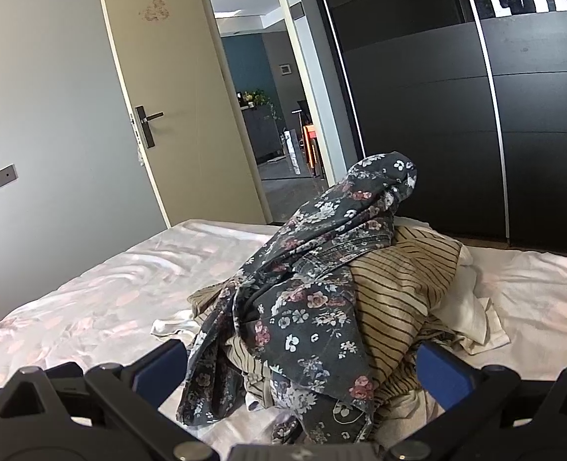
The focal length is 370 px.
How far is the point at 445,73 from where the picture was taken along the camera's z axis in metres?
1.38

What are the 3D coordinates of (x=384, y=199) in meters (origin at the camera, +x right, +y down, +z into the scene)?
(0.154, -0.048, 0.552)

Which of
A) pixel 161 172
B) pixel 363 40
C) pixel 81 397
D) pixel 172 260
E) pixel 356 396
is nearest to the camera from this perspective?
pixel 81 397

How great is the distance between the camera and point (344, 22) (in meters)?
1.63

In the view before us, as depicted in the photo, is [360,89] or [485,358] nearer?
[485,358]

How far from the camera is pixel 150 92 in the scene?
195.7cm

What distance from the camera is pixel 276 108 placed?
17.272 feet

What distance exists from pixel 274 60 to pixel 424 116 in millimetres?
4406

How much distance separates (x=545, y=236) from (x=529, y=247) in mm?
99

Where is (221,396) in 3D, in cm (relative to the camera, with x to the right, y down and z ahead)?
(-8.5, 21.9, 45.3)

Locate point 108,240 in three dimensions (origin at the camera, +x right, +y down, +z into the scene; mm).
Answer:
(-1010, 45, 1973)

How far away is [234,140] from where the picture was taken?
2431 millimetres

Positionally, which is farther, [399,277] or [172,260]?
[172,260]

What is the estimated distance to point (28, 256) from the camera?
1.70 meters

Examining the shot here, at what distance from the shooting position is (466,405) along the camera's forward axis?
6.7 centimetres

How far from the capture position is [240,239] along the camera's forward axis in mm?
1100

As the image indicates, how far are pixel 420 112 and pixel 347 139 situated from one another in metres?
0.46

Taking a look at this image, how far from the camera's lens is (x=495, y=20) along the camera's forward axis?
110.1cm

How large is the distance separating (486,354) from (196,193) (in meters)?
2.02

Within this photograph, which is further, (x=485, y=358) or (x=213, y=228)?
(x=213, y=228)

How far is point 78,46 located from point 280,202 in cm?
226.8

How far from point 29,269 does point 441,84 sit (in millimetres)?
2259

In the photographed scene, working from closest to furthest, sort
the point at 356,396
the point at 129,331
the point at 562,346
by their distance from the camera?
the point at 356,396
the point at 562,346
the point at 129,331
